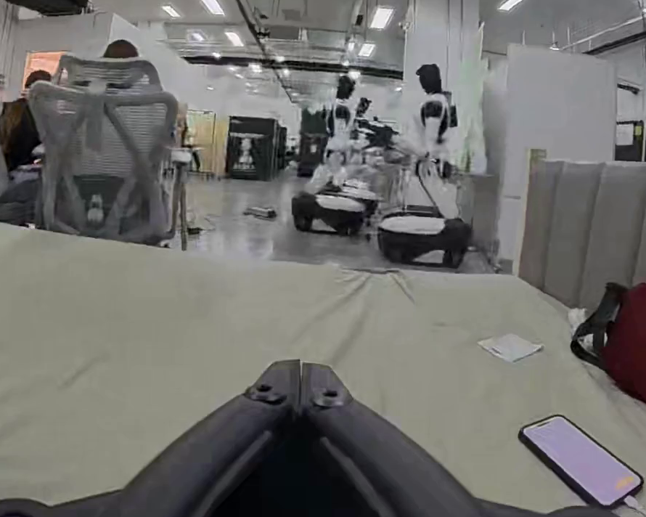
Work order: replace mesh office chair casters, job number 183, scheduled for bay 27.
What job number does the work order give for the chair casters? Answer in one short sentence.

The job number is 183.

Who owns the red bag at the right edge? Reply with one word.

Unknown

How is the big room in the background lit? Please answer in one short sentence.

It is lit by bright white lights on the ceiling.

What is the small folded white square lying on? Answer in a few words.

On the pale bed sheet

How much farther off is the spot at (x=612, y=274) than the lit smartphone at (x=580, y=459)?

About 0.33 metres

